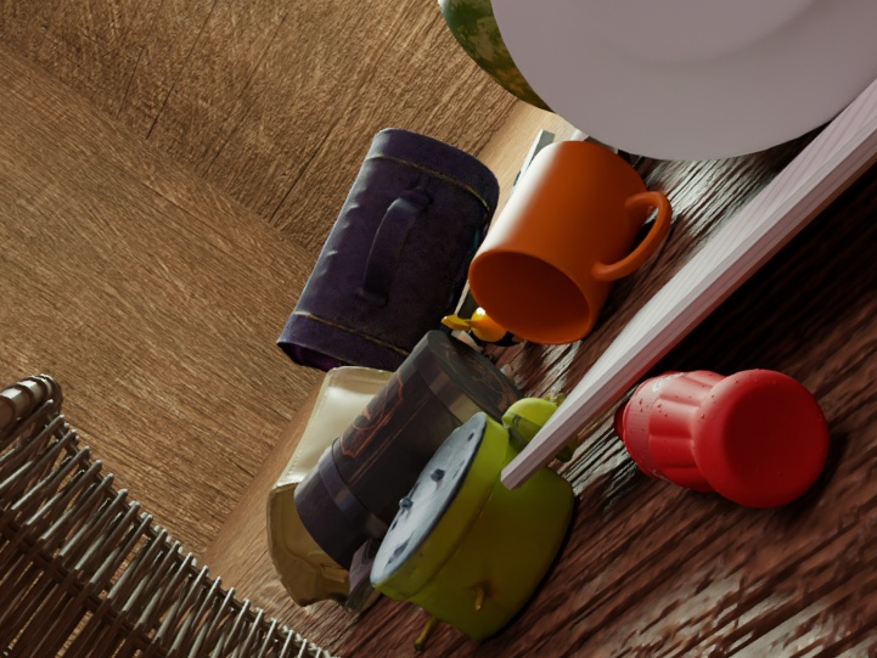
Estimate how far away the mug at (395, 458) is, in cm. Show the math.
Edge pixels: (477, 352), (323, 553)
Real size across the line of sight ≈ 12.7 cm
Apparent size = √((477 - 323)² + (553 - 352)²) = 253 px
Focal length ≈ 1120 px
Distance = focal length × real size / apparent size = 1120 × 12.7 / 253 = 56.2 cm
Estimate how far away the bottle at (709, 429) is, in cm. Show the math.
Edge pixels: (618, 435), (829, 435)
Real size across the line of sight ≈ 6.6 cm
Apparent size = 829 - 618 = 211 px
Distance = focal length × real size / apparent size = 1120 × 6.6 / 211 = 35.0 cm
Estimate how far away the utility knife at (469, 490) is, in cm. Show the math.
Edge pixels: (470, 398), (486, 633)
Real size across the line of sight ≈ 13.3 cm
Apparent size = √((486 - 470)² + (633 - 398)²) = 236 px
Distance = focal length × real size / apparent size = 1120 × 13.3 / 236 = 63.1 cm
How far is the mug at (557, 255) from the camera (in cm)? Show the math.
Edge pixels: (628, 161), (496, 324)
Real size across the line of sight ≈ 12.1 cm
Apparent size = √((628 - 496)² + (324 - 161)²) = 210 px
Distance = focal length × real size / apparent size = 1120 × 12.1 / 210 = 64.5 cm
